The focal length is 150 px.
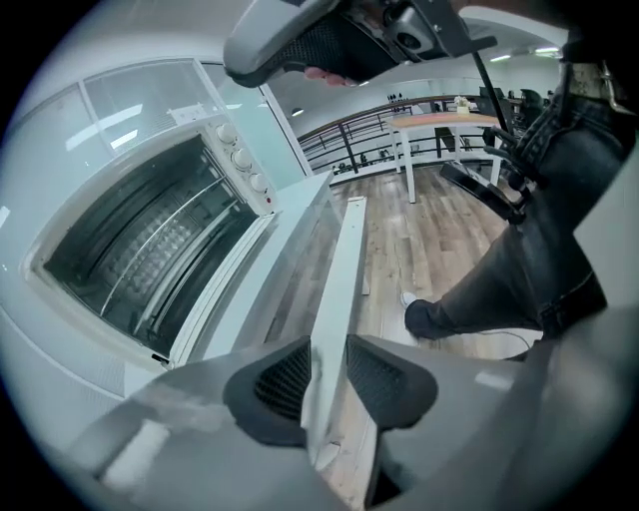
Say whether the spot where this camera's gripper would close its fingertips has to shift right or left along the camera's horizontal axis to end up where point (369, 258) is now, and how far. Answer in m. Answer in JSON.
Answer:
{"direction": "right", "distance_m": 0.344}

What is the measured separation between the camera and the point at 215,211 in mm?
331

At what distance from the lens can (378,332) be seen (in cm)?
74.6

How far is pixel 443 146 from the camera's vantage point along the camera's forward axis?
5.095ft

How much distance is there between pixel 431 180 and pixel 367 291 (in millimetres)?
1576

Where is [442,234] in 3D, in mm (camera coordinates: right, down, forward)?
(891, -181, 936)

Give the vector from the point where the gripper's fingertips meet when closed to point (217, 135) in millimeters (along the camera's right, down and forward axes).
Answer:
(-211, -291, 96)

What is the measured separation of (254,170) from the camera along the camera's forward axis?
288 mm

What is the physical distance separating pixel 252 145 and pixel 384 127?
6.083 feet

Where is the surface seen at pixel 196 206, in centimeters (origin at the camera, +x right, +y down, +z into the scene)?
(-34.9, -14.5, 33.2)

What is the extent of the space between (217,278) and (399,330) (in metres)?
0.84

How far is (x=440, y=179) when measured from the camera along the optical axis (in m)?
1.36

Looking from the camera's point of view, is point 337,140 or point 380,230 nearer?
point 380,230

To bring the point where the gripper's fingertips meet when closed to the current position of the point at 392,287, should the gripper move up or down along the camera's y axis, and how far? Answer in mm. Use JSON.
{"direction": "down", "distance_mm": 129}

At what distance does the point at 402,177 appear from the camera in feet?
5.43

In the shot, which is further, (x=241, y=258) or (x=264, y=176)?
(x=264, y=176)

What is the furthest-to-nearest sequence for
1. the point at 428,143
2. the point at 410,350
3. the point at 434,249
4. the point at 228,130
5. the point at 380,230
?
the point at 428,143, the point at 380,230, the point at 434,249, the point at 228,130, the point at 410,350

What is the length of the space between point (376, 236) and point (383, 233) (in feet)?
0.21

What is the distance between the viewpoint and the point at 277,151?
5.467ft

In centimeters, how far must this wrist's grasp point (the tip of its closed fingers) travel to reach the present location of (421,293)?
87.9

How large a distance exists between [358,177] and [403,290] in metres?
1.88

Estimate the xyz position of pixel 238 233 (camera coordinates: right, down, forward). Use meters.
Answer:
(-0.180, -0.054, 0.294)

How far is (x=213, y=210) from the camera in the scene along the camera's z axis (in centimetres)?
33.1

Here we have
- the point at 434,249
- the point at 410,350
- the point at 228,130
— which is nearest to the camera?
the point at 410,350

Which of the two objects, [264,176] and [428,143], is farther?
[428,143]

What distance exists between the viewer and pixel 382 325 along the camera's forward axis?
760 mm

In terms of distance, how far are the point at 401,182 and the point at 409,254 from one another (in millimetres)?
1155
